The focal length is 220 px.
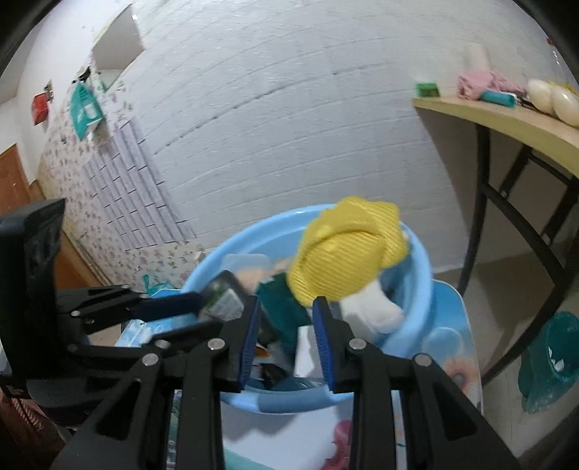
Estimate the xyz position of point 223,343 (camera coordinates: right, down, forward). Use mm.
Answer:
(-25, 39, 79)

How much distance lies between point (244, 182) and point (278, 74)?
14.24 inches

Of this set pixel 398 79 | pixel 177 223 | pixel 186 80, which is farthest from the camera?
pixel 177 223

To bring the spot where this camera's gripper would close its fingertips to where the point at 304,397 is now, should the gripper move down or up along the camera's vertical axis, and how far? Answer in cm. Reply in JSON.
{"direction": "down", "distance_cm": 5.2}

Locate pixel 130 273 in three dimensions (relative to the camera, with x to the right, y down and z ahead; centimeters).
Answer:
(-110.0, 20.9, 126.6)

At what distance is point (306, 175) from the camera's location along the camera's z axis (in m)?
0.646

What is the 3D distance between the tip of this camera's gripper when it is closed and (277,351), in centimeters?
6.6

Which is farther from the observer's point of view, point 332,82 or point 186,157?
point 186,157

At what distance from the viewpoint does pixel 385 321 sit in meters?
0.134

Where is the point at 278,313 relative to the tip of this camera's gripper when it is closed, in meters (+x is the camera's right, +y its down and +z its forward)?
(-0.009, 0.023, 0.053)

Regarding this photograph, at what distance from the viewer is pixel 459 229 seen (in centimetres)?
61.8

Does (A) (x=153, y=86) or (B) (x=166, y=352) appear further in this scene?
(A) (x=153, y=86)

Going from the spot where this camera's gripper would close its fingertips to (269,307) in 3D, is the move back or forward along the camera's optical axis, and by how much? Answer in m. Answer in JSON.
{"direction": "forward", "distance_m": 0.052}

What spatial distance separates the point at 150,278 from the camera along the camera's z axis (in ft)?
4.013

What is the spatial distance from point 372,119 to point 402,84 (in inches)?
5.46

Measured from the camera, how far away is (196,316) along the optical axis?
0.662 feet

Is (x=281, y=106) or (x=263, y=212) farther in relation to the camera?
(x=263, y=212)

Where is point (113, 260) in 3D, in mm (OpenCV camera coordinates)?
(-1249, 124, 1237)

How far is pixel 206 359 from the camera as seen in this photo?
6.9cm

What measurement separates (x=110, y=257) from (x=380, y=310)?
1718 millimetres

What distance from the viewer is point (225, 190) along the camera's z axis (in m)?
0.732

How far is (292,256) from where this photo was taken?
1.001 feet

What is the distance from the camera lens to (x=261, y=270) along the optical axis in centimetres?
24.4

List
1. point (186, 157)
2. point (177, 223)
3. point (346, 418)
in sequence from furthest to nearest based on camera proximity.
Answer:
1. point (177, 223)
2. point (186, 157)
3. point (346, 418)

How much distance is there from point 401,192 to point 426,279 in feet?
1.827

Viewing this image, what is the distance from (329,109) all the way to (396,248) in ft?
1.691

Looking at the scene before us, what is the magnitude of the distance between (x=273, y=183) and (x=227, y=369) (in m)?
0.659
